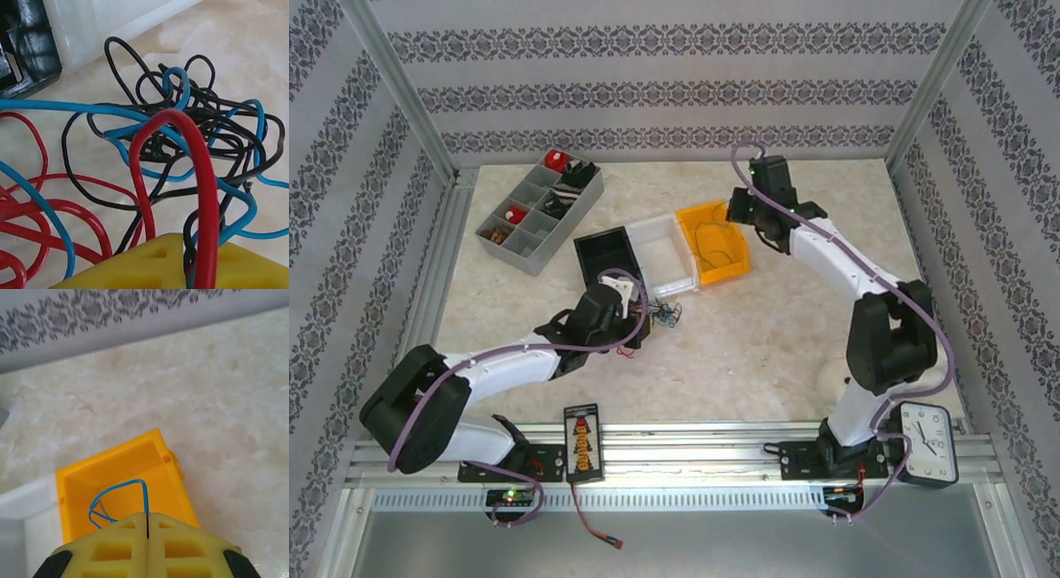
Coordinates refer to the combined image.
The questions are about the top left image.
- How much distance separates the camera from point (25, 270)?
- About 0.141 m
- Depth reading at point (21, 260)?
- About 0.149 m
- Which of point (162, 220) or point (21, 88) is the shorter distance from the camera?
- Point (21, 88)
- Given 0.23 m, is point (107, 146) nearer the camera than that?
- Yes
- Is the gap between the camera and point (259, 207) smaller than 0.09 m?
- No
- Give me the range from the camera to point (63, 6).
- About 0.123 m
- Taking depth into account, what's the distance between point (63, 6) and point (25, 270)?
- About 0.092 m
